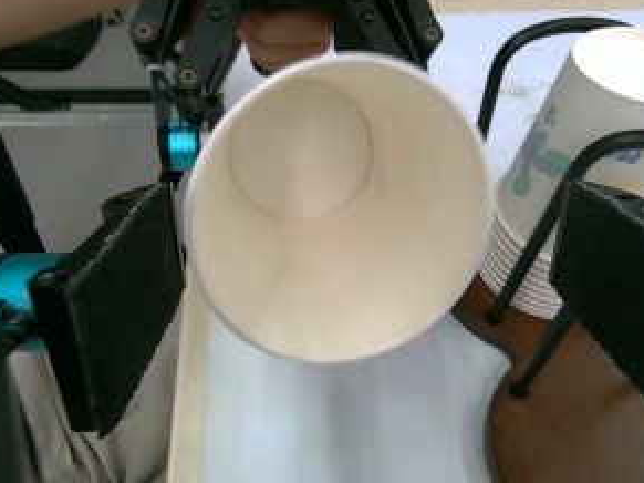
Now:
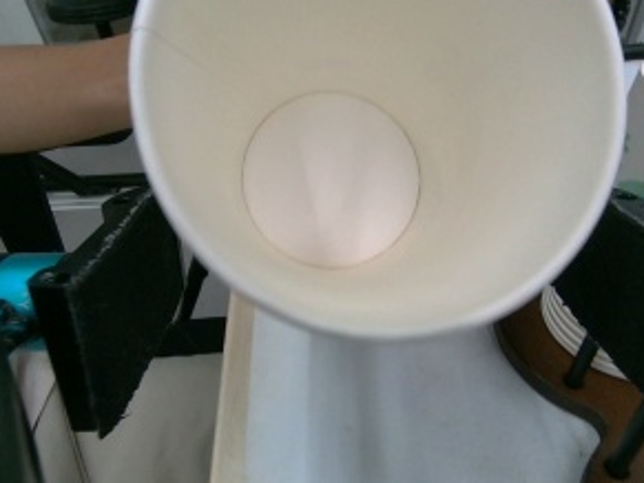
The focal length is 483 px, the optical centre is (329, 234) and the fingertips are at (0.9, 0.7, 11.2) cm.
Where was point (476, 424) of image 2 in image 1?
[410, 353]
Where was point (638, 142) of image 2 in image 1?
[563, 118]
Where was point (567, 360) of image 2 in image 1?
[491, 299]
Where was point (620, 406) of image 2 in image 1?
[529, 338]
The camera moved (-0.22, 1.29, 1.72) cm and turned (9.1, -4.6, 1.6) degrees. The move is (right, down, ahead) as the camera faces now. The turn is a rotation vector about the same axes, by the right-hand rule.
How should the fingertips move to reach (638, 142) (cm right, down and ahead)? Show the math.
In image 1: (563, 118)
Lens distortion: small
With the camera's turn undone = (563, 118) rotated by (-9.1, 4.6, -1.6) degrees = (603, 187)
Shift in y = 187 - 142 = 45 px
Pixels from centre = 187 - 234 = -47 px
Depth = (focal length * move down - pixels from centre * move ahead) / shift = (483 * 1.29 - (-47) * 1.72) / 45 = (623.07 - (-80.84)) / 45 = 703.91 / 45 = 15.6 cm
Right of the camera = (x - centre x) * depth / focal length = (638 - 329) * 15.6 / 483 = 10.0 cm
Down from the camera = (y - centre y) * depth / focal length = (142 - 234) * 15.6 / 483 = -3.0 cm
Offset = (right, down, depth) - fingertips = (10.0, -3.0, 15.6) - (0.9, 0.7, 11.2) = (9.1, -3.7, 4.4) cm
Would closing now pinch that exact spot? no
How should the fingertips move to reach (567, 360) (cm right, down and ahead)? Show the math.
In image 1: (491, 299)
Lens distortion: small
With the camera's turn undone = (491, 299) rotated by (-9.1, 4.6, -1.6) degrees = (545, 377)
Shift in x = 545 - 567 = -22 px
Pixels from centre = 545 - 329 = 216 px
Depth = (focal length * move right - pixels from centre * move ahead) / shift = (483 * (-0.22) - 216 * 1.72) / (-22) = (-106.26 - 371.52) / (-22) = -477.78 / (-22) = 21.7 cm
Right of the camera = (x - centre x) * depth / focal length = (567 - 329) * 21.7 / 483 = 10.7 cm
Down from the camera = (y - centre y) * depth / focal length = (360 - 234) * 21.7 / 483 = 5.7 cm
Offset = (right, down, depth) - fingertips = (10.7, 5.7, 21.7) - (0.9, 0.7, 11.2) = (9.8, 5.0, 10.5) cm
Would closing now pinch that exact spot? no
